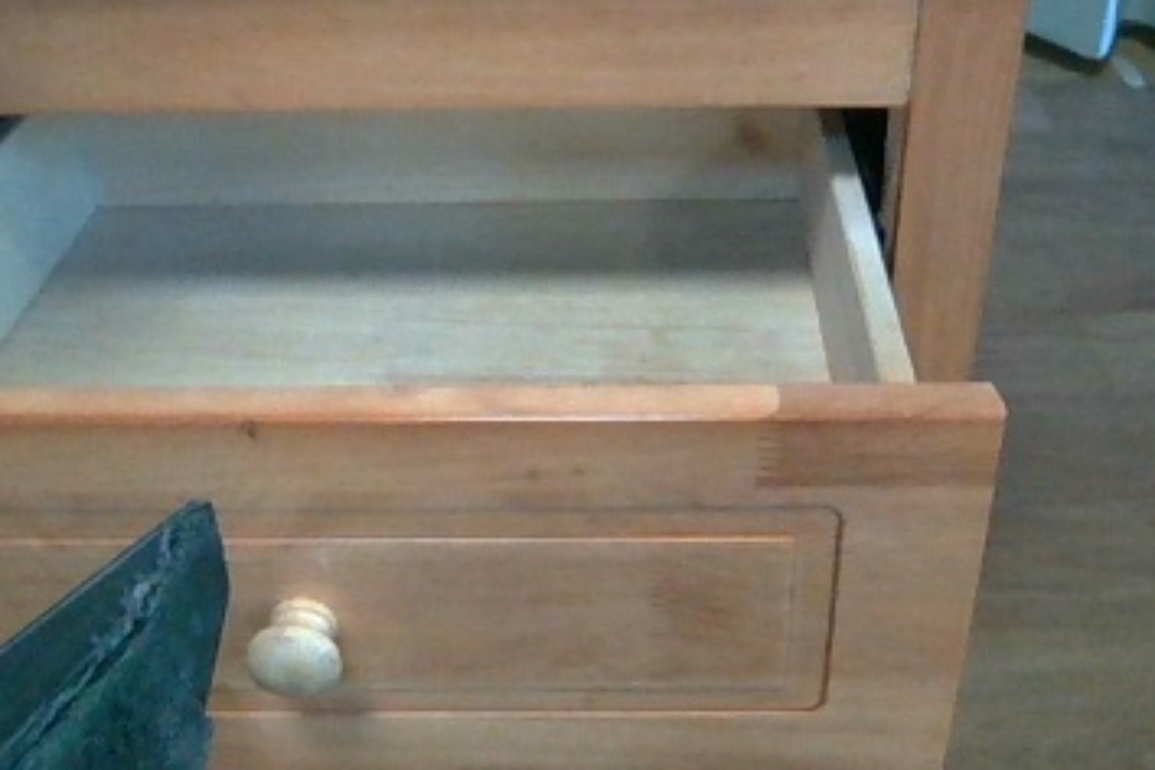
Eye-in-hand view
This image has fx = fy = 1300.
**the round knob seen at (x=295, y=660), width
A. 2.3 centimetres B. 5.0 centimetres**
A.

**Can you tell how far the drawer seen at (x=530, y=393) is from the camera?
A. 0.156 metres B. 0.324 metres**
B.

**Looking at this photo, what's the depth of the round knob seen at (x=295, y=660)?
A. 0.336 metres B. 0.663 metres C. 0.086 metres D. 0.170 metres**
A.

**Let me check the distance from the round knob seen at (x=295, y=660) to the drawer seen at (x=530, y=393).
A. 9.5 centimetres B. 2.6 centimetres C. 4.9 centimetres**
A.

